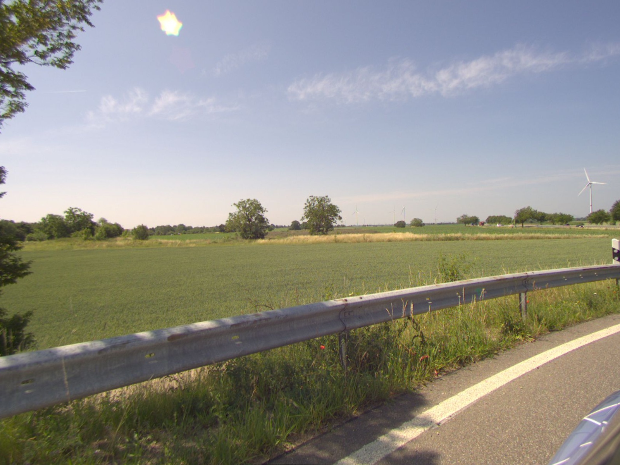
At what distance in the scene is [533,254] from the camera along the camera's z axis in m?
41.8

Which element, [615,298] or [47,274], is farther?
[47,274]

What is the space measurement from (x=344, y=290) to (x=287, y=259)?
65.0 ft

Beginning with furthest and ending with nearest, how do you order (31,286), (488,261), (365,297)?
(488,261)
(31,286)
(365,297)

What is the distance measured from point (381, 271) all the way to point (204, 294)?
14.7m

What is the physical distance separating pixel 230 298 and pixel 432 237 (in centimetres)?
5899

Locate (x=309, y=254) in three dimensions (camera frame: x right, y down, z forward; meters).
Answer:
(-0.04, 2.56, 46.26)

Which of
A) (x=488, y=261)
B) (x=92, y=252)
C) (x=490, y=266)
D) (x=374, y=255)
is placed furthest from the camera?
(x=92, y=252)

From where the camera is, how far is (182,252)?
55778mm

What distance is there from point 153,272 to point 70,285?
22.6 feet

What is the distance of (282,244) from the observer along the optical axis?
221 feet

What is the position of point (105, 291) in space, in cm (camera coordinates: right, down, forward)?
(-1324, 373, 2426)

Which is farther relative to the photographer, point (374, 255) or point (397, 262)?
point (374, 255)

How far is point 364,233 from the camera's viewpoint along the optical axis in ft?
240

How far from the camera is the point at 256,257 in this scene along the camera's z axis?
44963 millimetres

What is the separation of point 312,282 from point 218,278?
801 cm

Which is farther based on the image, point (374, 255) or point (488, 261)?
point (374, 255)

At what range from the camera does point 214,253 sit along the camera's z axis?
2060 inches

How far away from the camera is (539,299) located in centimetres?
804

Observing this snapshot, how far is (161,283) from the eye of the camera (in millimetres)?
27309

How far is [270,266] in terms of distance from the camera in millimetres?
35794

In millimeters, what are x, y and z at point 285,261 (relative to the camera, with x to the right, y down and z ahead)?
(-2571, 2857, 39753)

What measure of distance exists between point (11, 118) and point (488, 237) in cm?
7515
